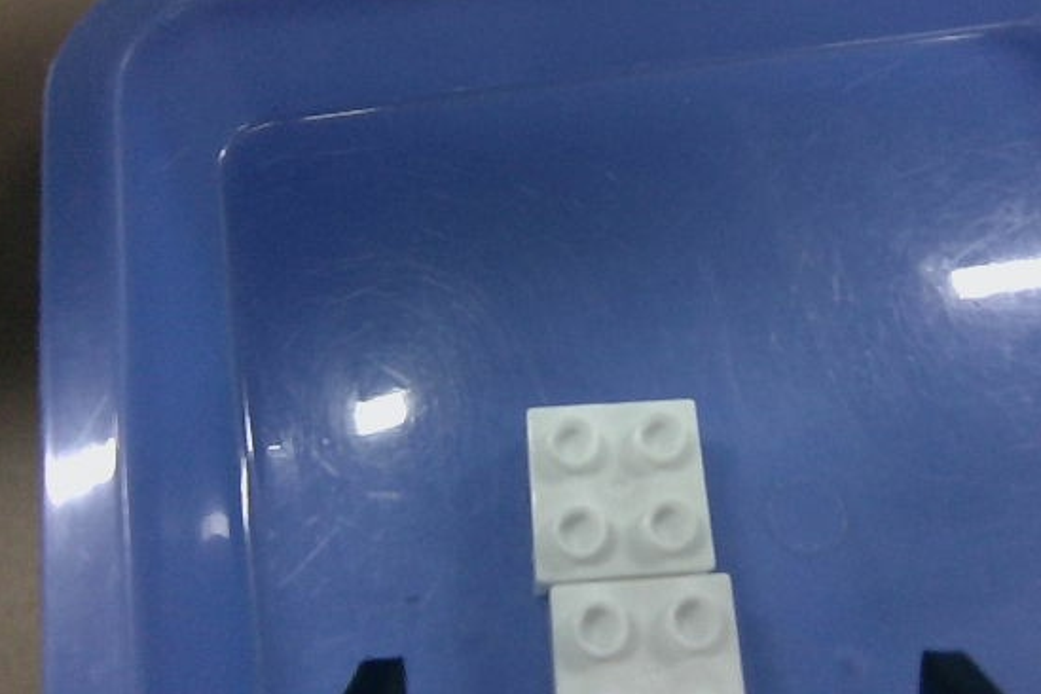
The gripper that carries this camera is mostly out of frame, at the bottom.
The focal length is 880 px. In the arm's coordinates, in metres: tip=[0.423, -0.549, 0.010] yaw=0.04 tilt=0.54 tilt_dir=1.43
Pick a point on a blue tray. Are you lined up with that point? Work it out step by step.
Blue tray: at (486, 171)
Spot straight below the gripper: (658, 679)
Gap right in the picture ≈ -0.034 m
Gap up in the picture ≈ 0.113 m
Picture right, in the arm's axes = (cos(yaw), sin(yaw)) = (cos(0.04), sin(0.04)) = (0.999, 0.040)
Picture up, in the arm's axes = (-sin(yaw), cos(yaw)) = (-0.040, 0.999)
Move = gap right × picture right + gap up × picture up = -0.034 × (0.999, 0.040) + 0.113 × (-0.040, 0.999) = (-0.038, 0.112) m
Target = tip + move = (0.423, -0.549) + (-0.038, 0.112) = (0.385, -0.437) m
Length of the move = √((-0.038)² + 0.112²) = 0.118 m
Lined up (within 0.02 m)? 0.118 ≥ 0.02, so no
